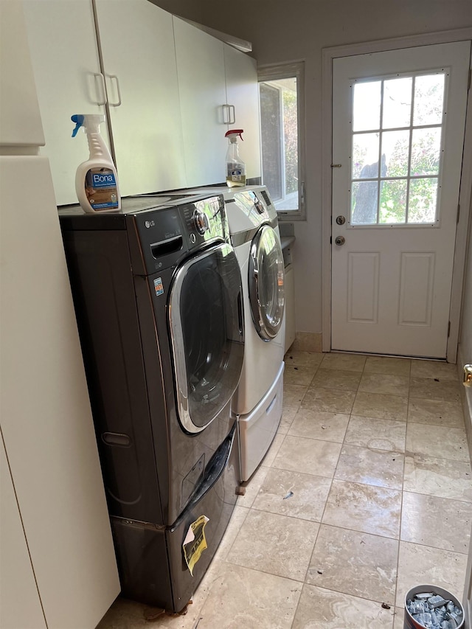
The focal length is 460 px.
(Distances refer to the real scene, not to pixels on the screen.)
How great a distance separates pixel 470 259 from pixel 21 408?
2.60 meters

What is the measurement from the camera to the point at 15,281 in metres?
1.00

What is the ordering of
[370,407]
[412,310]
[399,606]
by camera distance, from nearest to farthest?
[399,606], [370,407], [412,310]

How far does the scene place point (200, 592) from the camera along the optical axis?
60.5 inches

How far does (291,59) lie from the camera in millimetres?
2926

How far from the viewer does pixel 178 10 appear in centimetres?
272

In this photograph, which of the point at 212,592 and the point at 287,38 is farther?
the point at 287,38

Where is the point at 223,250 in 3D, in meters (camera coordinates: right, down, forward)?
(-0.04, -0.21, 1.51)

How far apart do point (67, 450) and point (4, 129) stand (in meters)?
0.77

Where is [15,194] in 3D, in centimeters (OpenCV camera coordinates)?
(-47, -26, 98)

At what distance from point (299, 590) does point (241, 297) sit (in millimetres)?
1013

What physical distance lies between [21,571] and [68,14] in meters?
1.53

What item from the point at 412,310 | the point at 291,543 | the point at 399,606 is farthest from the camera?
the point at 412,310

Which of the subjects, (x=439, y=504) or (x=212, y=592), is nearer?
(x=212, y=592)

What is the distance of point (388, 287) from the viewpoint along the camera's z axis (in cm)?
311

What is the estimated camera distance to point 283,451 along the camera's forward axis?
2254 millimetres

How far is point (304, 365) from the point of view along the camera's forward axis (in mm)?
3199

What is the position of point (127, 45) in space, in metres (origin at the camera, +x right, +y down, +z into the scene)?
(-0.39, -0.98, 1.67)

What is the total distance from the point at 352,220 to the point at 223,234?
5.79 ft

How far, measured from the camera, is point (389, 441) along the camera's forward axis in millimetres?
2285

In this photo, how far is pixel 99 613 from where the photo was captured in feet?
4.41

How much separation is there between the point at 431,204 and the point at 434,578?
2143mm

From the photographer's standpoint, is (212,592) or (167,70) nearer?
(212,592)
